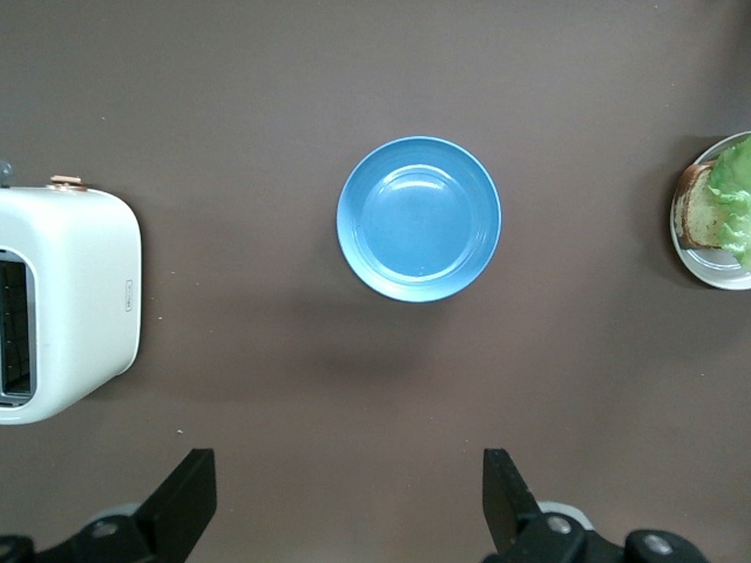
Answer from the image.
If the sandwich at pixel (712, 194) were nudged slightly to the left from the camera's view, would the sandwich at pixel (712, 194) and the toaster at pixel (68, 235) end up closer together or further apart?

closer together

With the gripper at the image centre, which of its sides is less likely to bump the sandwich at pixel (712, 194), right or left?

left

